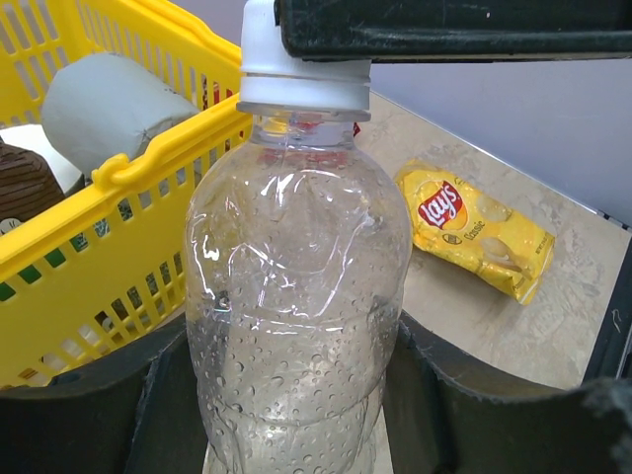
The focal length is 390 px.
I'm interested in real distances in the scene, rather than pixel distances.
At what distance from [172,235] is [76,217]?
4.40 inches

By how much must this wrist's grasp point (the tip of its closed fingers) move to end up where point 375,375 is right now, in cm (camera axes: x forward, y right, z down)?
(-5.5, 2.1, 0.9)

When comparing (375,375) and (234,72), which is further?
(234,72)

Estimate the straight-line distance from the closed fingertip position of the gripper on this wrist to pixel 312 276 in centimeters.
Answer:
7.0

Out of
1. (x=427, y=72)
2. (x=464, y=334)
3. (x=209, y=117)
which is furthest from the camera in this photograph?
(x=427, y=72)

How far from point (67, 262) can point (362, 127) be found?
1.691 feet

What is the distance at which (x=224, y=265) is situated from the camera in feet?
0.270

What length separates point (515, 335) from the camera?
45.3 cm

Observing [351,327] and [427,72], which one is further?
[427,72]

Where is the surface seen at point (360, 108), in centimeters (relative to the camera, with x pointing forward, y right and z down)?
(8.6, 0.9, -3.0)

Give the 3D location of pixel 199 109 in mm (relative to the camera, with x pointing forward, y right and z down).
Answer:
(362, -116, -124)

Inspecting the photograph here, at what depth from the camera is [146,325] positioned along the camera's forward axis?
384 mm

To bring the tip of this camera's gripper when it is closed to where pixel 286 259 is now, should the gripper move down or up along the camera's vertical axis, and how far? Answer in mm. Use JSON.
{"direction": "up", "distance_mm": 20}

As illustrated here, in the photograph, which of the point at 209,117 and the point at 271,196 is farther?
the point at 209,117

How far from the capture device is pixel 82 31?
417 mm

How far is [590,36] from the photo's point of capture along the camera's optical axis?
77 mm

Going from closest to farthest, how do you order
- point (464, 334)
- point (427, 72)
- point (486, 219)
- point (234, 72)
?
1. point (234, 72)
2. point (464, 334)
3. point (486, 219)
4. point (427, 72)

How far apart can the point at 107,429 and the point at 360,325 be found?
5.0 centimetres

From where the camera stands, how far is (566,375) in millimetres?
431

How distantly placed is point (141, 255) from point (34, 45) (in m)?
0.293

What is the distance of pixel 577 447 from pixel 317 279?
52 mm

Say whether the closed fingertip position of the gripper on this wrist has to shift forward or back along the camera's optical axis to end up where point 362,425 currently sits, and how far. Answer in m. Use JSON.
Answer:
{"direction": "back", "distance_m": 0.048}

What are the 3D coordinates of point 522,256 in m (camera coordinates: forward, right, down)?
(0.489, 0.256, 0.021)

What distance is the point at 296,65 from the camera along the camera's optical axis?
7.9 cm

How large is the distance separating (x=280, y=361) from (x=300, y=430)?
0.066ft

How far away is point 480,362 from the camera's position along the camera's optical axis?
84mm

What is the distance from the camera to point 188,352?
0.323 ft
